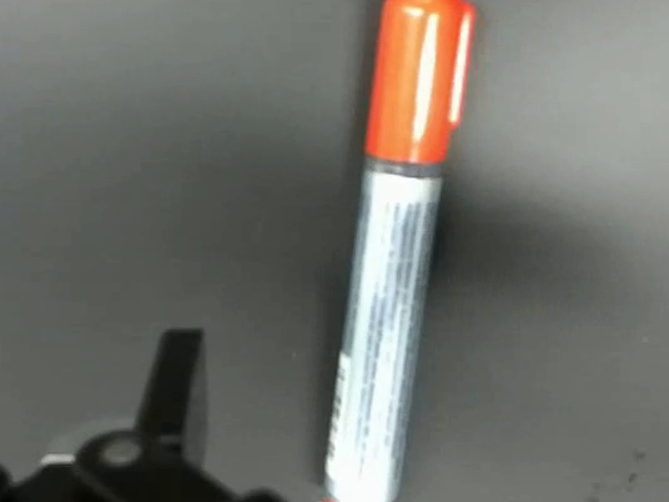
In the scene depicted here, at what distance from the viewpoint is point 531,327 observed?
0.23 m

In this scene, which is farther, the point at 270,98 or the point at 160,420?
the point at 270,98

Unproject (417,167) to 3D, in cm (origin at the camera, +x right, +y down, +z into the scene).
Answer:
(1.8, -1.8, 20.4)

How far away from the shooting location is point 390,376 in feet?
0.73

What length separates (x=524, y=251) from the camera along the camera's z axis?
228 millimetres

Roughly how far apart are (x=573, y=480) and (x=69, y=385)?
5.35 inches

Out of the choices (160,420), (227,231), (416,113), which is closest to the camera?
(160,420)

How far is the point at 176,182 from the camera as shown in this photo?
8.74 inches

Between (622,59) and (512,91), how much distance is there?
0.03 meters

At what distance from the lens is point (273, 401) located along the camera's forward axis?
240 millimetres

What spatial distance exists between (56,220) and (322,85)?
0.07m

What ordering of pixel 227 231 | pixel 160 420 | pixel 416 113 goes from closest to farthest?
1. pixel 160 420
2. pixel 416 113
3. pixel 227 231

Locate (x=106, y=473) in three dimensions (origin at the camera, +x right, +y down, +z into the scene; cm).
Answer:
(-2.8, 2.7, 10.9)

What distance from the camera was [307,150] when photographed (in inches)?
8.65

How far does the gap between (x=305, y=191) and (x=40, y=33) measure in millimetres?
72

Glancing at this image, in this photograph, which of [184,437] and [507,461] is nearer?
[184,437]

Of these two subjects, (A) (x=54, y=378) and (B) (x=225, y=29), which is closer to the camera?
(B) (x=225, y=29)

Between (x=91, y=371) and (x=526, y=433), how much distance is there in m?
0.12

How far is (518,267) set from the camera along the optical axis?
0.751 feet

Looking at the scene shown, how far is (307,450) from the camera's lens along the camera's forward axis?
0.24 m

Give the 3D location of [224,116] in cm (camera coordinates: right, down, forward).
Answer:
(-2.6, -3.2, 21.7)

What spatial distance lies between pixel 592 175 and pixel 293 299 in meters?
0.08

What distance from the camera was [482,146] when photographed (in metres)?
0.22
